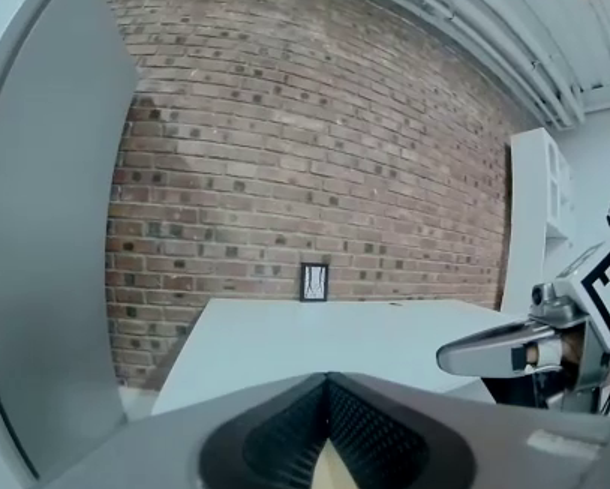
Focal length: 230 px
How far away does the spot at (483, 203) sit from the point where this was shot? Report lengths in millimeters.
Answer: About 1194 millimeters.
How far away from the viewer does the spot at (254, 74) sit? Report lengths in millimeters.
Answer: About 801 millimeters.
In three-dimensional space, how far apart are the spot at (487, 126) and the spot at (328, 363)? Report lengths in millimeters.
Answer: About 1827 millimeters.
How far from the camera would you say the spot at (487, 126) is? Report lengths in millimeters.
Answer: About 1219 millimeters.
